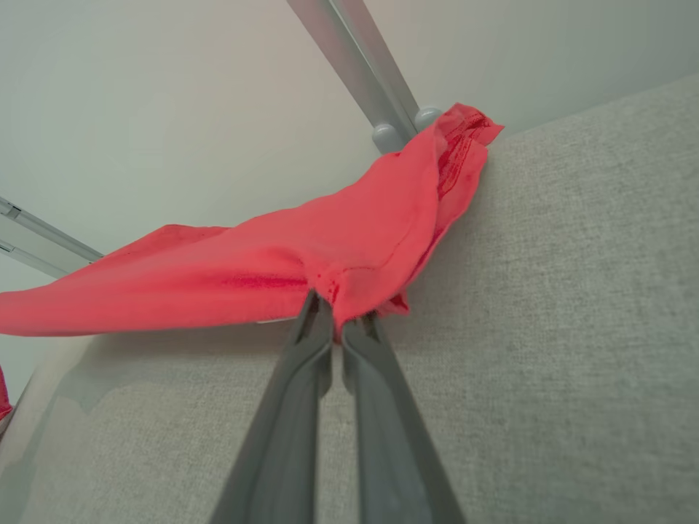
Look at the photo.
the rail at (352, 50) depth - 46 centimeters.
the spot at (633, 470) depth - 12 centimeters.
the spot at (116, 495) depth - 23 centimeters.
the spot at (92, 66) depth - 53 centimeters.
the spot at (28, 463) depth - 33 centimeters.
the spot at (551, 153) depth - 21 centimeters.
